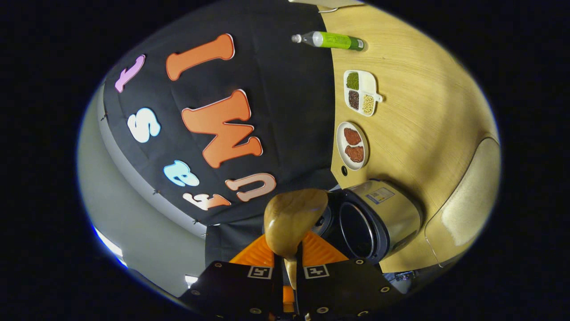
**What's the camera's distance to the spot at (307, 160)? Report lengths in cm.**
83.7 cm

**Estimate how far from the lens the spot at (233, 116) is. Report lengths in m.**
0.552 m

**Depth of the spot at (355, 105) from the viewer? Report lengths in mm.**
407 mm

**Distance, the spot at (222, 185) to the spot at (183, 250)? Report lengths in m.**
1.613 m

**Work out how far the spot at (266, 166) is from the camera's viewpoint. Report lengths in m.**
0.789 m

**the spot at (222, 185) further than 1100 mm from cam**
no

